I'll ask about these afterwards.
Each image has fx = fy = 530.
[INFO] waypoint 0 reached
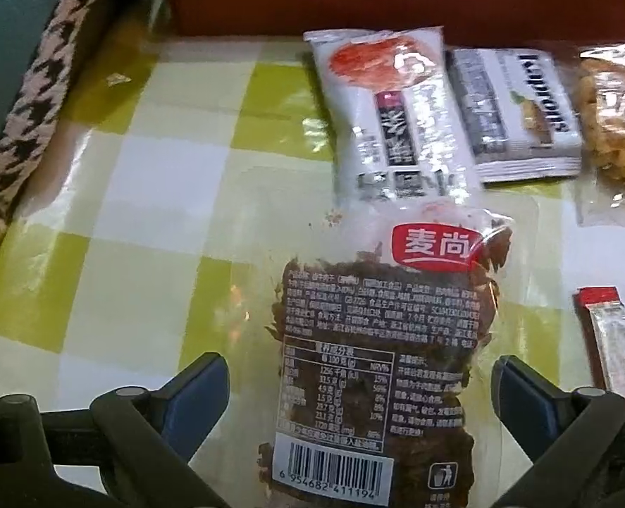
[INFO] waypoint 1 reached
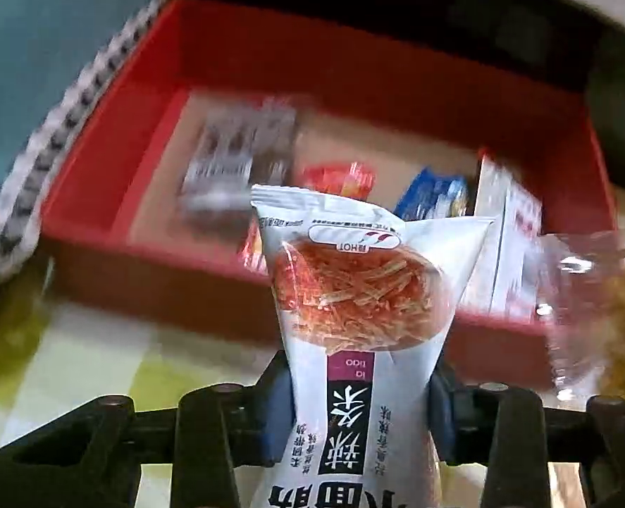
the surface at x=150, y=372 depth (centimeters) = 25.7
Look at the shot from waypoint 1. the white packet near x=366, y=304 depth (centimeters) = 14.3
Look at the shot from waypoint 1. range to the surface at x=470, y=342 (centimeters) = 23.4
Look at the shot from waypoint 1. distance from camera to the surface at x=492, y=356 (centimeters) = 24.7
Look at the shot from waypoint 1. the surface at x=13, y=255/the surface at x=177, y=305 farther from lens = surface at x=177, y=305
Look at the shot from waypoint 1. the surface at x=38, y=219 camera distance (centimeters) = 20.6
